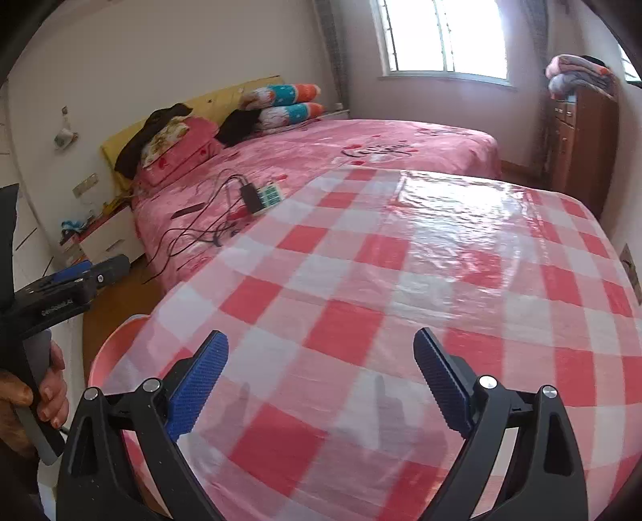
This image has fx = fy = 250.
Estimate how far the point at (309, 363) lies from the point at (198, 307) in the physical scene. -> 14.7 centimeters
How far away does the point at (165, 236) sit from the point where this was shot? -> 66.9 centimeters
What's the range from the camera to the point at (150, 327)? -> 21.2 centimeters
